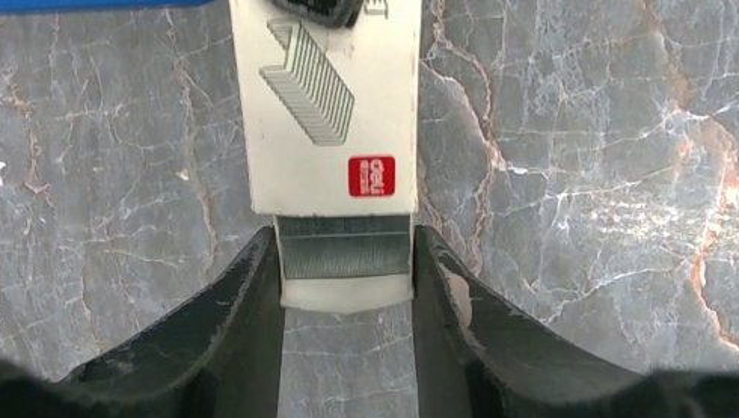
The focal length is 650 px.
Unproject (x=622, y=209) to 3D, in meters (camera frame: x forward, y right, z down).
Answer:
(0.191, 0.073, 0.000)

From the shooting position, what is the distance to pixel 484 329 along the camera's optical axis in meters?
0.088

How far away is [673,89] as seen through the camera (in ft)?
0.589

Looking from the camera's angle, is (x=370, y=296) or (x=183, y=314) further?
(x=370, y=296)

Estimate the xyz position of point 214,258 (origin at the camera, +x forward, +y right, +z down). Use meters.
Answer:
(0.225, -0.053, 0.017)

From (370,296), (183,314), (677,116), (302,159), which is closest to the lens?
(183,314)

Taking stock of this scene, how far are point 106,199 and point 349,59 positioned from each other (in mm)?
153

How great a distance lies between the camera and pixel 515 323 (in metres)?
0.092

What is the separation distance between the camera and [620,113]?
184 millimetres

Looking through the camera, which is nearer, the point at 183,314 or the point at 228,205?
the point at 183,314

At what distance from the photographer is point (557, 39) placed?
183 millimetres

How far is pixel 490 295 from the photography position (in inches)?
4.03

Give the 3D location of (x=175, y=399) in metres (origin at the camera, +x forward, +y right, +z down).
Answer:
(0.055, -0.016, 0.016)

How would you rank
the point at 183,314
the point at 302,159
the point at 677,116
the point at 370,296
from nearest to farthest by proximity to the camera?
the point at 183,314
the point at 302,159
the point at 370,296
the point at 677,116

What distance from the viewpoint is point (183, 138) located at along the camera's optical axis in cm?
21.6

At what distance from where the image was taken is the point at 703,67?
176 millimetres

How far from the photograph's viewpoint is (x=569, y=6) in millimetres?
179

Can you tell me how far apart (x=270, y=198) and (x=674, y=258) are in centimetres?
12.9

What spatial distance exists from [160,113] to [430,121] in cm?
9.1

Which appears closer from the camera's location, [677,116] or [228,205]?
[677,116]

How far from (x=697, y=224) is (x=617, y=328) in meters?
0.039

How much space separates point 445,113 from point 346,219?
0.082 meters

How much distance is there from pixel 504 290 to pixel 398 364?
44mm
